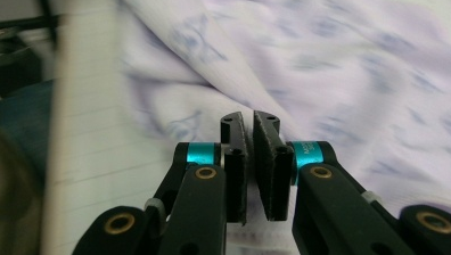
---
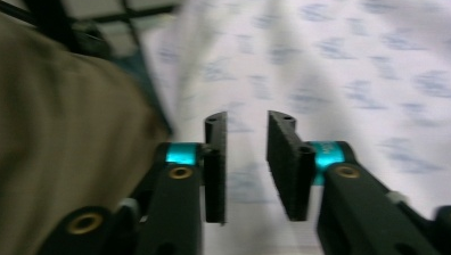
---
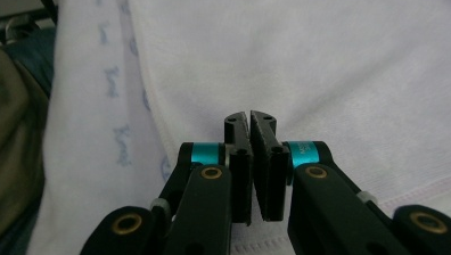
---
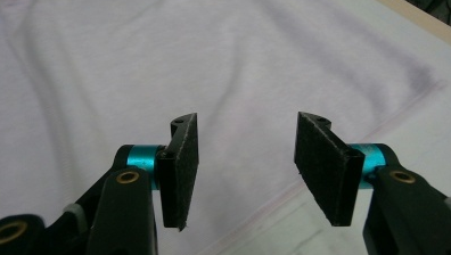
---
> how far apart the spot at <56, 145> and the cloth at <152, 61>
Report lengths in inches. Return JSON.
{"result_in": 4.5}
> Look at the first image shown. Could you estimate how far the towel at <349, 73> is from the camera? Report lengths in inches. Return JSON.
{"result_in": 9.0}
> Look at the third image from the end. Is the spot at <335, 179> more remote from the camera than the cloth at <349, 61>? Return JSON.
{"result": false}
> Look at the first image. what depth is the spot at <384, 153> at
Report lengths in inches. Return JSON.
{"result_in": 7.3}
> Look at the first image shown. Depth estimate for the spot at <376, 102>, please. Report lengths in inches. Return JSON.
{"result_in": 8.3}
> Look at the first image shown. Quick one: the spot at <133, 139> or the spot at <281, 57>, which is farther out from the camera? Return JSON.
{"result": "spot at <281, 57>"}
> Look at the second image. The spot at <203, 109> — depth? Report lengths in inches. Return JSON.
{"result_in": 7.8}
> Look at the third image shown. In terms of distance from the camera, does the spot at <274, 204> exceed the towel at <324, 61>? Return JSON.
{"result": false}
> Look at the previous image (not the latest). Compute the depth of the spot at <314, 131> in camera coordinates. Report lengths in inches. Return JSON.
{"result_in": 5.5}
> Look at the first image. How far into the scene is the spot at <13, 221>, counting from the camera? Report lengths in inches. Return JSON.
{"result_in": 9.2}
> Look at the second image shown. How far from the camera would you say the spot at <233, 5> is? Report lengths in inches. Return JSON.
{"result_in": 10.3}
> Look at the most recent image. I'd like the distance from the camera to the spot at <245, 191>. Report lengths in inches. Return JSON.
{"result_in": 7.1}
